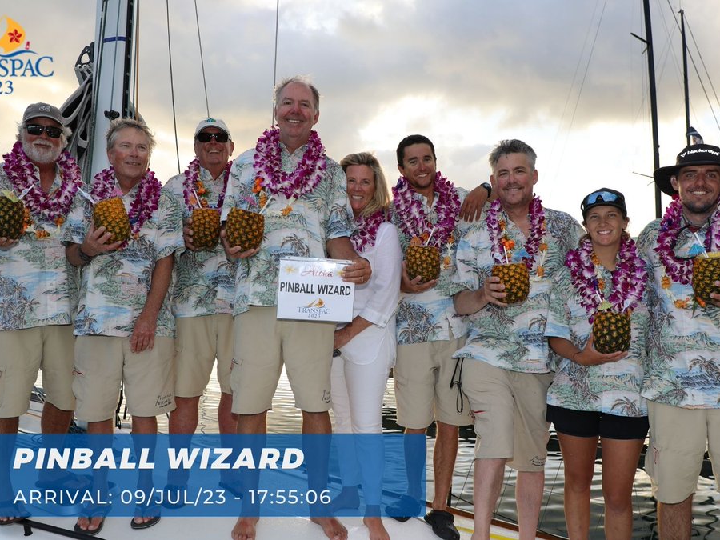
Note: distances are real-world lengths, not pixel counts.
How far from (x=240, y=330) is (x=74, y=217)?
1.25 m

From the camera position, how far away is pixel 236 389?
374 cm

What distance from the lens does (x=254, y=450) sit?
12.4 feet

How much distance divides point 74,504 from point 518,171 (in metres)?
3.26

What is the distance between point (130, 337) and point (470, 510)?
7353 mm

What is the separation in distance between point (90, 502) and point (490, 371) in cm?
239

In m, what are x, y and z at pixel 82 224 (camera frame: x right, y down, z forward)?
(-1.66, -0.27, 4.02)

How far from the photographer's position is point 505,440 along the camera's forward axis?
3.75 meters

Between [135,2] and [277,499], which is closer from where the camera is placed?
[277,499]

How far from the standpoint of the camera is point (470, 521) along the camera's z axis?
444 cm

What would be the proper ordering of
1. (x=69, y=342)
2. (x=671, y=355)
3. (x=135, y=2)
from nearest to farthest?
(x=671, y=355) → (x=69, y=342) → (x=135, y=2)

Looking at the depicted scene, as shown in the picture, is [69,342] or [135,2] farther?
[135,2]

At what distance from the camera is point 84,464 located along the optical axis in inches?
161

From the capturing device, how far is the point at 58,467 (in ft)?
13.9

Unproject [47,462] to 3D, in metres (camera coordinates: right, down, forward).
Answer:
(-1.96, 1.20, 4.22)

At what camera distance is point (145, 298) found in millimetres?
4019

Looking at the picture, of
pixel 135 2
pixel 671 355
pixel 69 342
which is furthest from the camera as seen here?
pixel 135 2

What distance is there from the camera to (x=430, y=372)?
4.26 meters

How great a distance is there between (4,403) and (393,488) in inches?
98.7

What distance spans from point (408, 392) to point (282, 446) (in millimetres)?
877

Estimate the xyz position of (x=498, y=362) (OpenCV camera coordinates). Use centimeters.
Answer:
(79, 53, 382)

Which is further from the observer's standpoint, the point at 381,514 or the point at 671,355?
the point at 381,514

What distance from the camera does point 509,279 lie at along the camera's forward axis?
3589 mm
